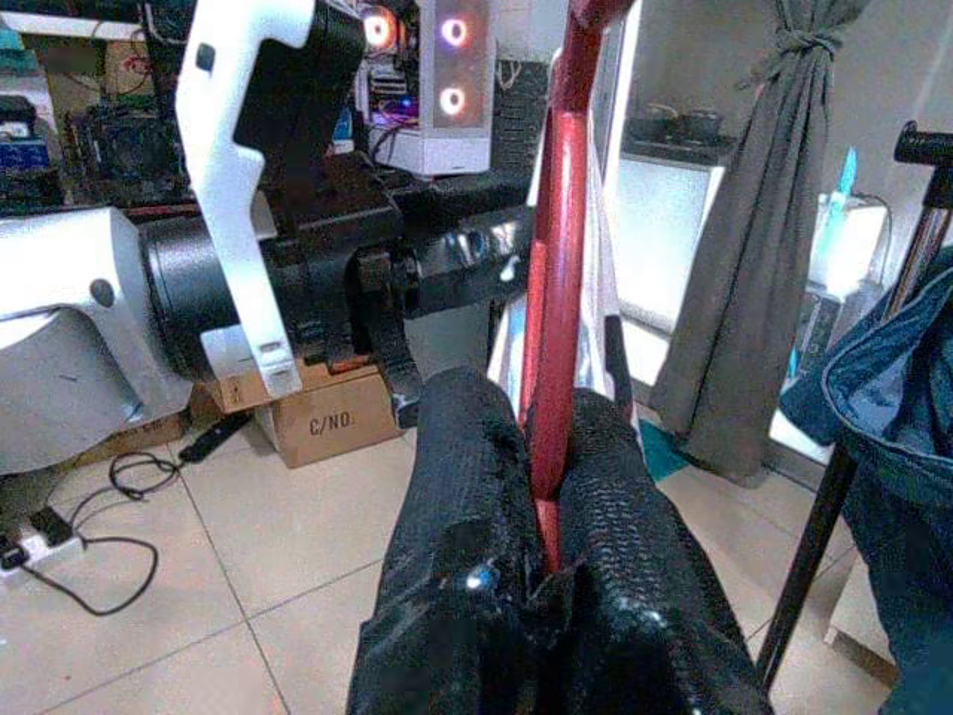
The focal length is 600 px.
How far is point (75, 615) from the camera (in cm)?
104.3
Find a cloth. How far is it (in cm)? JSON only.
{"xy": [719, 383], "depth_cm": 131.1}
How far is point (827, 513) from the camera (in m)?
0.68
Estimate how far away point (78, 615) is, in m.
1.04
